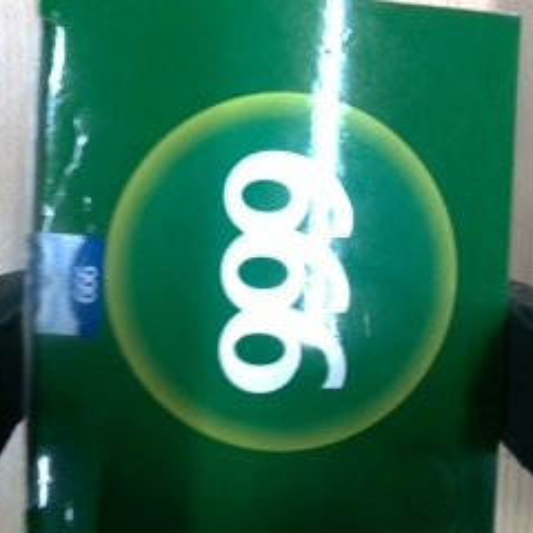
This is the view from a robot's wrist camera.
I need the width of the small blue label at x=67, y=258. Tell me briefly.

To fit around the small blue label at x=67, y=258, the fingers should spread 1.1 centimetres.

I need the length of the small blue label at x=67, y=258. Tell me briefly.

The actual length of the small blue label at x=67, y=258 is close to 1.5 centimetres.

